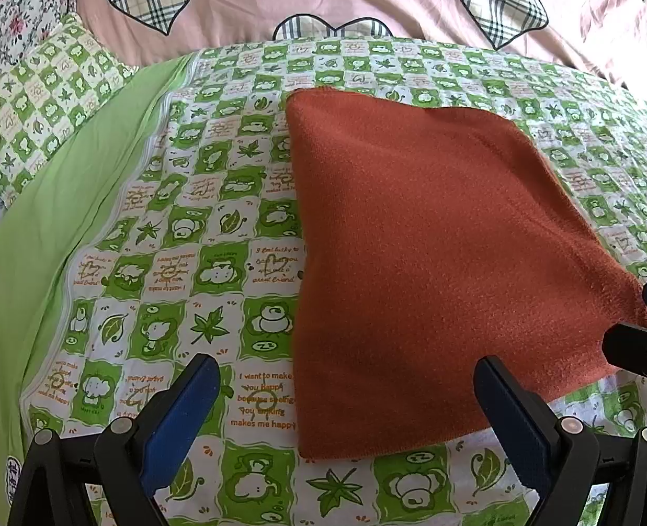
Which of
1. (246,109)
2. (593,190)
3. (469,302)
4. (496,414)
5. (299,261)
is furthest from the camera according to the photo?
(246,109)

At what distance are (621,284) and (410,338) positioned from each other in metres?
0.17

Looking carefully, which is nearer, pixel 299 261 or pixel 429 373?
pixel 429 373

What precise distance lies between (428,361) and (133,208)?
11.57 inches

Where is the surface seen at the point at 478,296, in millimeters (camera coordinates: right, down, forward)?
(85, 18, 163)

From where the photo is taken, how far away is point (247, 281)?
0.22m

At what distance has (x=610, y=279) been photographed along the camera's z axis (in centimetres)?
16.1

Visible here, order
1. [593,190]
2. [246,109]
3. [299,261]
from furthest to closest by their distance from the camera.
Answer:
[246,109], [593,190], [299,261]

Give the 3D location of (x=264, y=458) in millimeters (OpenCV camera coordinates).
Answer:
(-33, 102, 146)

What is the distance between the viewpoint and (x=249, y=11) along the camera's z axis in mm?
408

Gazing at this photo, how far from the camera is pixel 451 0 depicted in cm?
38.4

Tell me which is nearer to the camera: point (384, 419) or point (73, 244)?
point (384, 419)

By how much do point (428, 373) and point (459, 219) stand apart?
10.3cm

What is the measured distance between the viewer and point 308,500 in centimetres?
12.9

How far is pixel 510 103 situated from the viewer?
359 millimetres

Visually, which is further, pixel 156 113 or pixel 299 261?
pixel 156 113

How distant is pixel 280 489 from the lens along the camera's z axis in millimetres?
134

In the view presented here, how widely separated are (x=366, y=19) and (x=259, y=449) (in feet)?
1.91

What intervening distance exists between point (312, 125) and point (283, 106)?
13.6 centimetres

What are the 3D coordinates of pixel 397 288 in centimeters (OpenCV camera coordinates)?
(3.8, 1.3, 16.6)

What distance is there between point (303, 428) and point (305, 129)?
0.701 feet

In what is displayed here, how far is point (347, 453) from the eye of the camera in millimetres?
136

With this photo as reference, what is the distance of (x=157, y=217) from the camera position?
267 mm
